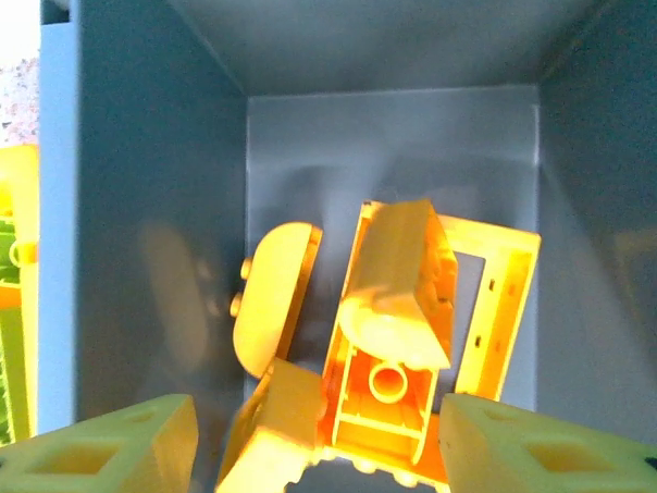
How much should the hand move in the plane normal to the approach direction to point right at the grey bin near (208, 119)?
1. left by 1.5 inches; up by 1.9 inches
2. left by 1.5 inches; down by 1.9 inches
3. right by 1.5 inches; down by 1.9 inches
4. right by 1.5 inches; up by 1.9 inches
1. left by 1.5 inches; up by 1.9 inches

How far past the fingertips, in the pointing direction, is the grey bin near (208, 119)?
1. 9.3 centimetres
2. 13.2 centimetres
1. 9.3 centimetres

